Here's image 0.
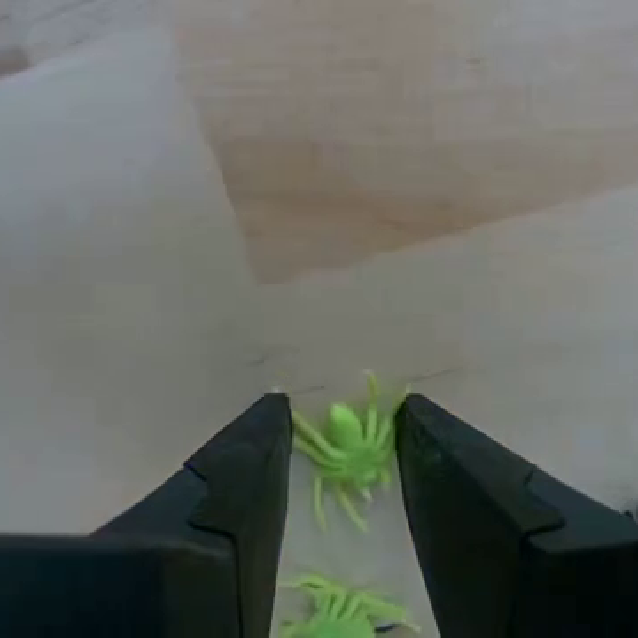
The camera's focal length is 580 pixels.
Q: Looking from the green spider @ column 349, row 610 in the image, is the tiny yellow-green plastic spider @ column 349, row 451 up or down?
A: Up.
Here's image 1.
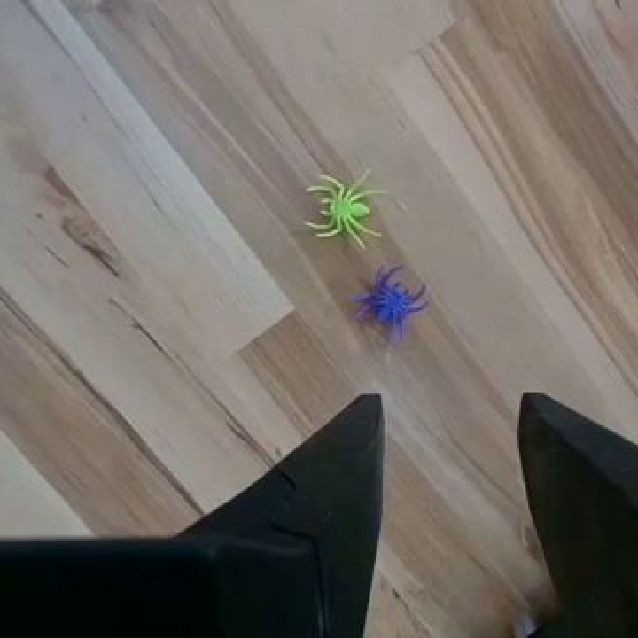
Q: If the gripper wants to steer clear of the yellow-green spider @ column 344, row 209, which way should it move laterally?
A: Right.
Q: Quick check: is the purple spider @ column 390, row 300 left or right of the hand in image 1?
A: Left.
